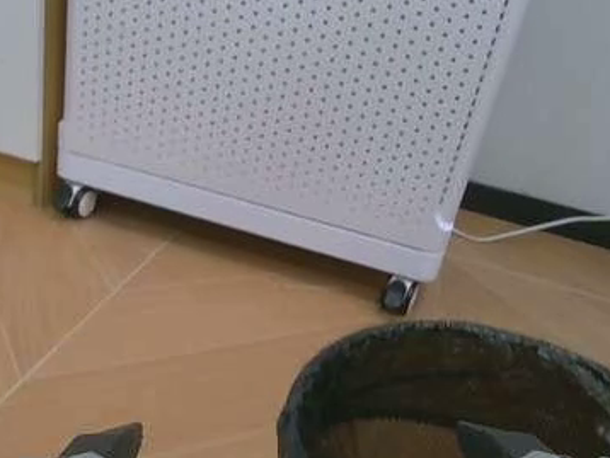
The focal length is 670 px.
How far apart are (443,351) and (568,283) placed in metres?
0.833

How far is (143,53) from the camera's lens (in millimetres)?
869

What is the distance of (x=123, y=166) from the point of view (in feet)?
3.072

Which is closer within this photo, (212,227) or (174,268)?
(174,268)

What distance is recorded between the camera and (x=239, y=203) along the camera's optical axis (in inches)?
36.07

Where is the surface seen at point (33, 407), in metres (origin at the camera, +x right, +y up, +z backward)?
(-0.260, -0.171, -0.619)

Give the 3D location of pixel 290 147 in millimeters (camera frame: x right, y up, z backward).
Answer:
(-20, 103, -872)

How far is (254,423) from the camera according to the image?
0.668 meters

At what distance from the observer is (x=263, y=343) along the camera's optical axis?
79.8 cm

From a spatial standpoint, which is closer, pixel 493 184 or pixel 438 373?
pixel 438 373

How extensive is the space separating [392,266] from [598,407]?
1.714 feet

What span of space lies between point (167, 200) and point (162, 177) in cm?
3.2

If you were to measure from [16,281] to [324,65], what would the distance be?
0.457 metres

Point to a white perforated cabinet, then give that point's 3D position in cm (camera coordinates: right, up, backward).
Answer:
(299, 33), at (-0.8, 23.0, -81.7)

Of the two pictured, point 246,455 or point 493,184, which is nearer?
point 246,455

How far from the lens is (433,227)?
2.855 ft

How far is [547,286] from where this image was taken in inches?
43.88

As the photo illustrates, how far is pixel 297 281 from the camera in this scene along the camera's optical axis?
95.1 centimetres
